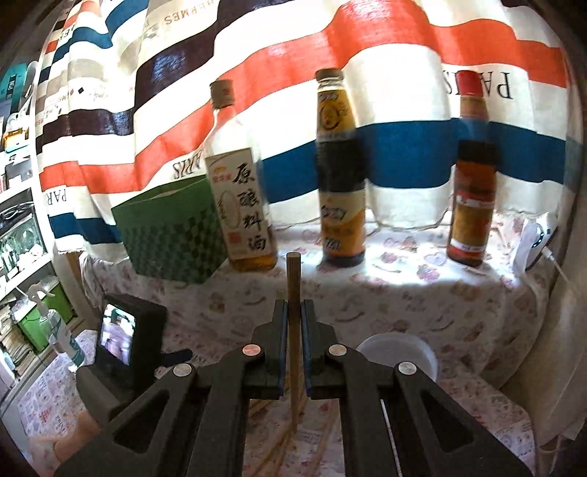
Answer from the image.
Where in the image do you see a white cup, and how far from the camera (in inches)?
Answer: (397, 350), 8.8 inches
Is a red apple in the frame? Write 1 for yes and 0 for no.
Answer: 0
